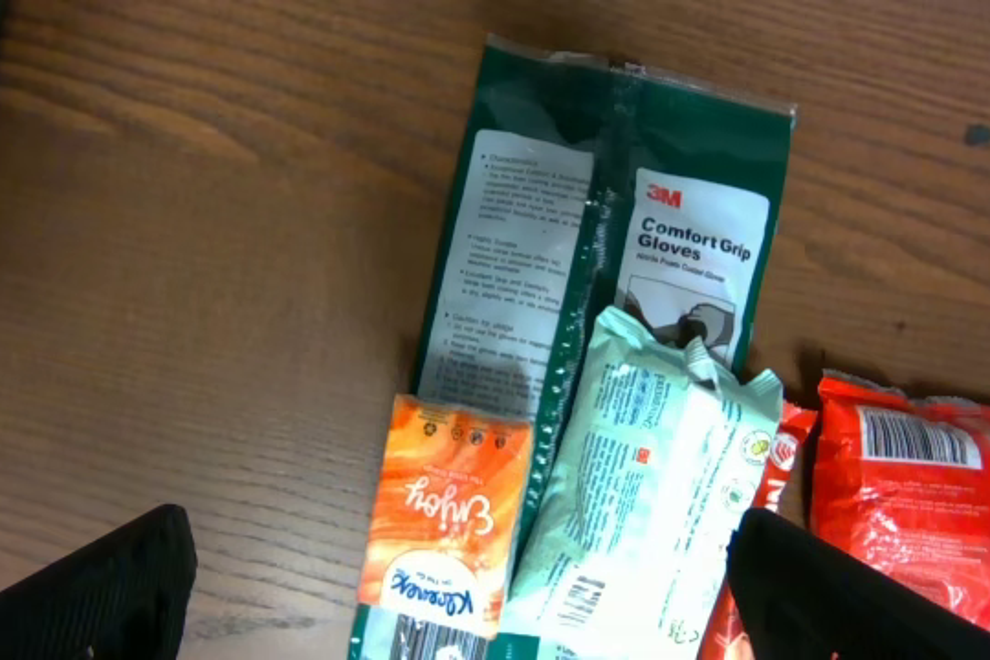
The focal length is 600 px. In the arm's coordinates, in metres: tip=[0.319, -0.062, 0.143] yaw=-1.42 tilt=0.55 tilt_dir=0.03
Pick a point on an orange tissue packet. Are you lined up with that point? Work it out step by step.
Orange tissue packet: at (446, 510)
Going straight down, the gripper lands at: (431, 458)
Error right in the picture: about 0.005 m
Error up in the picture: about -0.018 m
Picture right, in the arm's axes = (cos(yaw), sin(yaw)) = (cos(-1.42), sin(-1.42)) = (0.150, -0.989)
Picture up, in the arm's axes = (-sin(yaw), cos(yaw)) = (0.989, 0.150)
Move = error right * picture right + error up * picture up = 0.005 * (0.150, -0.989) + (-0.018) * (0.989, 0.150) = (-0.017, -0.008) m
Target = tip + move = (0.319, -0.062) + (-0.017, -0.008) = (0.302, -0.070) m
Distance to move = sqrt((-0.017)^2 + (-0.008)^2) = 0.019 m
Lined up (within 0.02 m)? 0.019 < 0.02, so yes
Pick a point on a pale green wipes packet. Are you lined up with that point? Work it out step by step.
Pale green wipes packet: at (670, 429)
Going straight down, the gripper lands at: (431, 458)
Error right in the picture: about 0.086 m
Error up in the picture: about 0.009 m
Picture right, in the arm's axes = (cos(yaw), sin(yaw)) = (cos(-1.42), sin(-1.42)) = (0.150, -0.989)
Picture up, in the arm's axes = (-sin(yaw), cos(yaw)) = (0.989, 0.150)
Move = error right * picture right + error up * picture up = 0.086 * (0.150, -0.989) + 0.009 * (0.989, 0.150) = (0.022, -0.084) m
Target = tip + move = (0.319, -0.062) + (0.022, -0.084) = (0.341, -0.146) m
Distance to move = sqrt(0.022^2 + (-0.084)^2) = 0.087 m
Lined up (within 0.02 m)? 0.087 >= 0.02, so no
